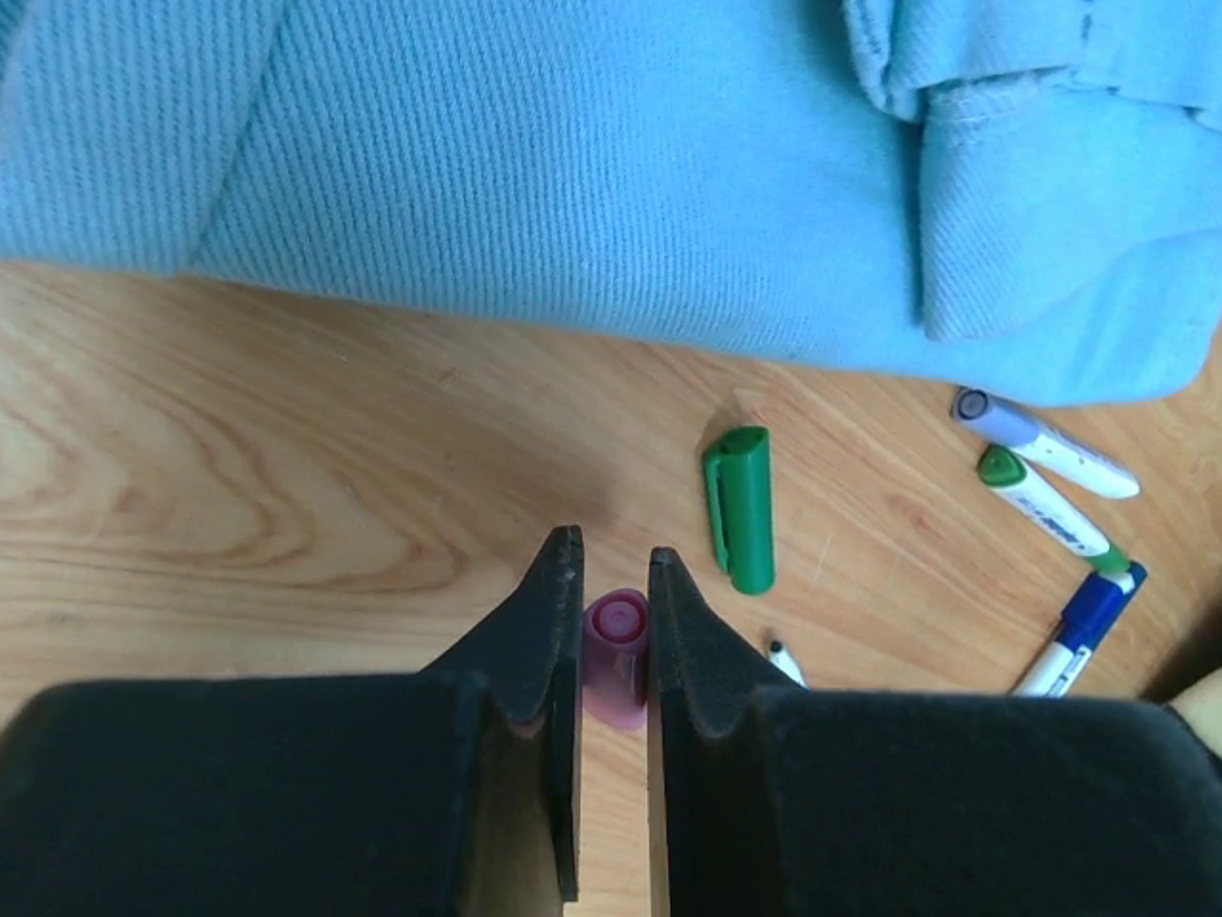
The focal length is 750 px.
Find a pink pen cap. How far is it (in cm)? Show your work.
Pixel: (617, 619)
Opposite edges: (615, 591), (615, 726)
Span in pixels = 726 − 591 = 135 px
True span ≈ 2.3 cm
Distance from the camera = focal length × true span / span in pixels = 750 × 2.3 / 135 = 12.8 cm
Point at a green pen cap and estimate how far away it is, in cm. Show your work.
Pixel: (736, 463)
Opposite edges: (712, 512), (771, 509)
Span in pixels = √((771 − 712)² + (512 − 509)²) = 59 px
True span ≈ 1.3 cm
Distance from the camera = focal length × true span / span in pixels = 750 × 1.3 / 59 = 16.5 cm
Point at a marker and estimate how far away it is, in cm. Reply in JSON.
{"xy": [986, 415], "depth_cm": 20.8}
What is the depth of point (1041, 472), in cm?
25.4
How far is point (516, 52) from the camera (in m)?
0.09
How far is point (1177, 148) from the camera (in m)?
0.17
